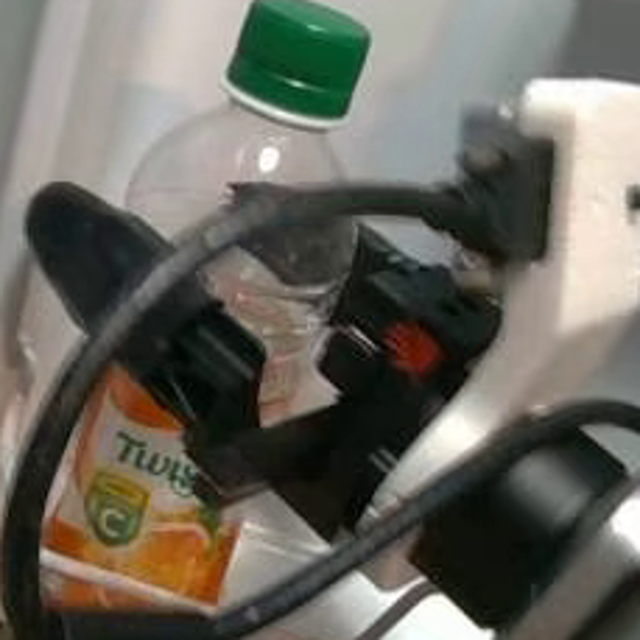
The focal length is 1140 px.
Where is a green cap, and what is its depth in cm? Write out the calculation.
Location: (300, 51)
Endpoints: (241, 37), (355, 77)
Size in the image = sqrt((355 - 241)**2 + (77 - 37)**2) = 121 px
Physical size ~ 2.8 cm
Distance = focal length * physical size / size in the image = 1140 * 2.8 / 121 = 26.4 cm
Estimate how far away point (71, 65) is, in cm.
32.4
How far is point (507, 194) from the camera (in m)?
0.211
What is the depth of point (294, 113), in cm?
26.2
